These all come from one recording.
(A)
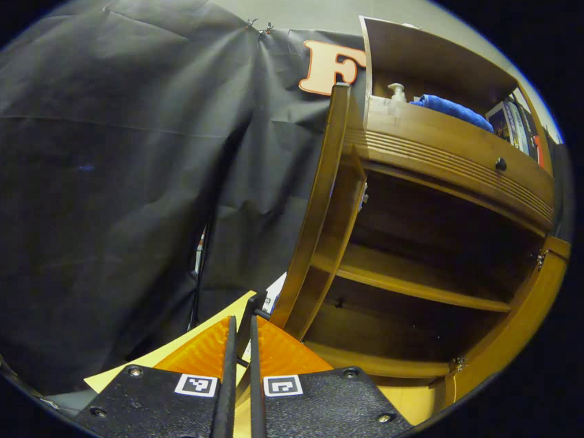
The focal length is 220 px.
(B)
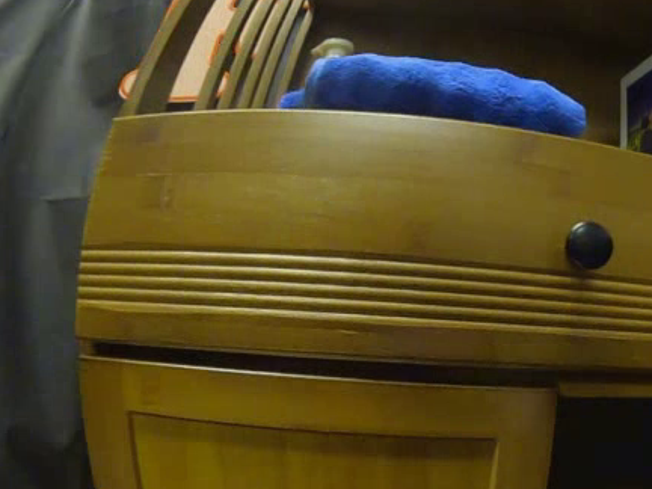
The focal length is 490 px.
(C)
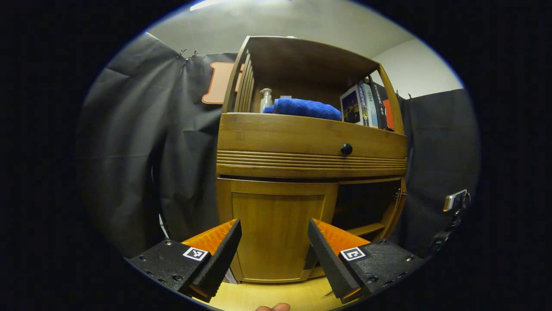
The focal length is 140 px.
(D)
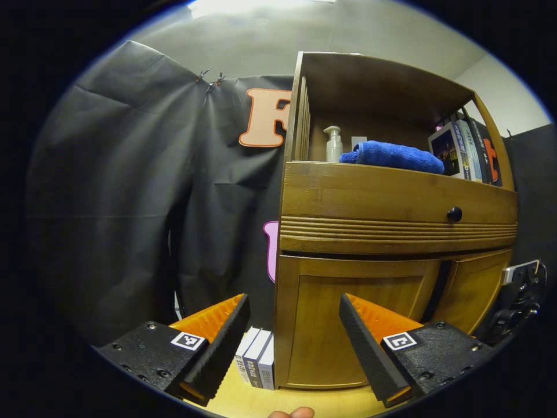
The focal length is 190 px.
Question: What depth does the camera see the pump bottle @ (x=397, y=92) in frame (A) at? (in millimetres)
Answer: 506

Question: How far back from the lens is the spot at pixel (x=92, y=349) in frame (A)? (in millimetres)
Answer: 350

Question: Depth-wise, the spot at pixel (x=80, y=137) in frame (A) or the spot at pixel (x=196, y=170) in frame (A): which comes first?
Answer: spot at pixel (x=80, y=137) in frame (A)

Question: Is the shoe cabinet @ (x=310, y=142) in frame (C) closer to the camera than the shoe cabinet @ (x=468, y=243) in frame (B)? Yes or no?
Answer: No.

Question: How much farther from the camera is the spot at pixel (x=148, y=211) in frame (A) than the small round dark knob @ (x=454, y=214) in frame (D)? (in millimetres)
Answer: 281

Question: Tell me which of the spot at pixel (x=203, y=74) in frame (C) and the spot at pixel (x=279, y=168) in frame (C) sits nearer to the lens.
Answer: spot at pixel (x=279, y=168) in frame (C)

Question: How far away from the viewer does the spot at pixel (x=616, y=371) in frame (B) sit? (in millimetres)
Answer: 219

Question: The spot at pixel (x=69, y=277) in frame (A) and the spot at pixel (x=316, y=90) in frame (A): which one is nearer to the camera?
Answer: spot at pixel (x=69, y=277) in frame (A)

